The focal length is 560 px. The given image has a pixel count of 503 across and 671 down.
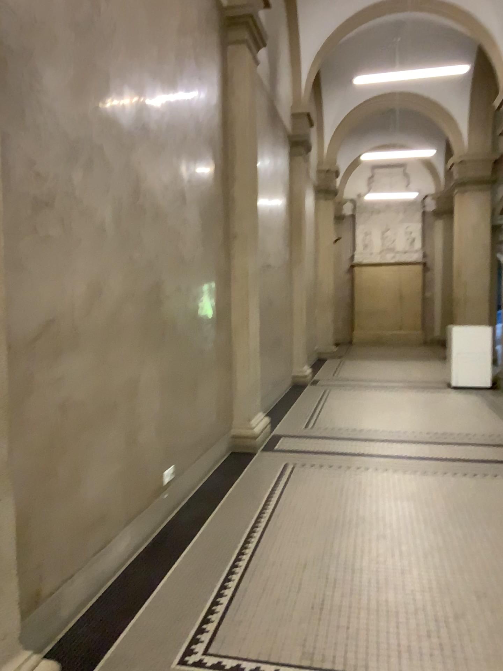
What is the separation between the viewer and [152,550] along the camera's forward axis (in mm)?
3359

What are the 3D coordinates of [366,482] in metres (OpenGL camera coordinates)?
(0.91, -1.18, -4.46)

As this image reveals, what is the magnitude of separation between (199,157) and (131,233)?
1.55 metres

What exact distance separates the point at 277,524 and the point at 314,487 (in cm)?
76

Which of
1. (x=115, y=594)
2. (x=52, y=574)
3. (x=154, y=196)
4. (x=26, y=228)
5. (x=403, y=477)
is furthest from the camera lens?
(x=403, y=477)

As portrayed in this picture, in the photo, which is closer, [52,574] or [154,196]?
[52,574]

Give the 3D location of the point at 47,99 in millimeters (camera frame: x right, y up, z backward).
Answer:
(-884, 1006, -2414)

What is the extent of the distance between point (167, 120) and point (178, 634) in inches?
123

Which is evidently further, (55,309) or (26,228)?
(55,309)

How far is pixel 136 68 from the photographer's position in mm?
3330

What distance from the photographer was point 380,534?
3.50 meters

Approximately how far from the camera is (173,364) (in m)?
3.96

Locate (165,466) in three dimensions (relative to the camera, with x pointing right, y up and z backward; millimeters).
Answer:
(-598, -908, -3832)

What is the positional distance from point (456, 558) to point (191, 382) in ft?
7.23

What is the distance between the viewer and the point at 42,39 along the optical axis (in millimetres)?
2363

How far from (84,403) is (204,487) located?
1890mm

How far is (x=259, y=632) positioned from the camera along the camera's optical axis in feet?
8.22

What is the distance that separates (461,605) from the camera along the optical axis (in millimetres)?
2699

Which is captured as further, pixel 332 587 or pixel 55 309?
pixel 332 587

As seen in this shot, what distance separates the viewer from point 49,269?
8.03 feet

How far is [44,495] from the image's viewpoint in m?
2.40

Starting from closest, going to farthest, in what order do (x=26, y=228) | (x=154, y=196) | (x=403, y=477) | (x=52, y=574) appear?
(x=26, y=228)
(x=52, y=574)
(x=154, y=196)
(x=403, y=477)

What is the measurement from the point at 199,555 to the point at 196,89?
3.46 meters
